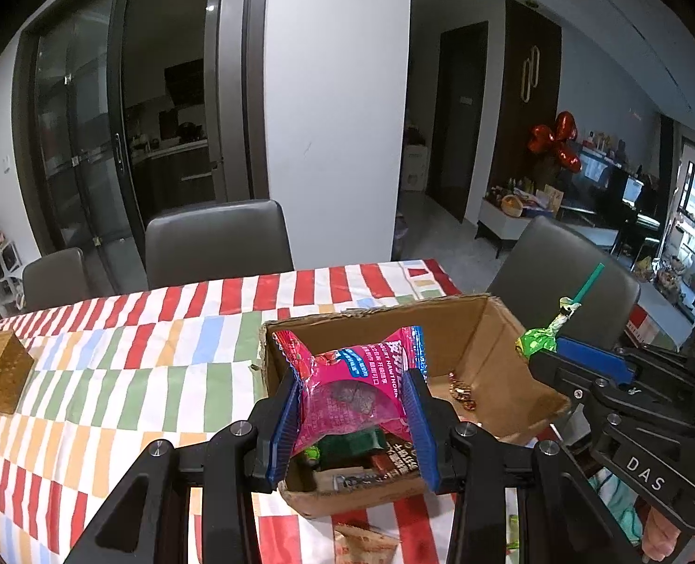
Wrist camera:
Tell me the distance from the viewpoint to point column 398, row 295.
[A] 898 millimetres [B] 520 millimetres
[B] 520 millimetres
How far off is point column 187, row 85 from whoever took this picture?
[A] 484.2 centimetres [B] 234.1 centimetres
[B] 234.1 centimetres
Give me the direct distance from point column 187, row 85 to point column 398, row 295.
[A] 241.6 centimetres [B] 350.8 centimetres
[B] 350.8 centimetres
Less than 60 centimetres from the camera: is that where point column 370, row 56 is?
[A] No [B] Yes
[A] No
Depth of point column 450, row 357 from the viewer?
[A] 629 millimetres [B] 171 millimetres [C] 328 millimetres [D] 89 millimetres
[C] 328 millimetres
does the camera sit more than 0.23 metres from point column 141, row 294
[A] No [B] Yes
[B] Yes
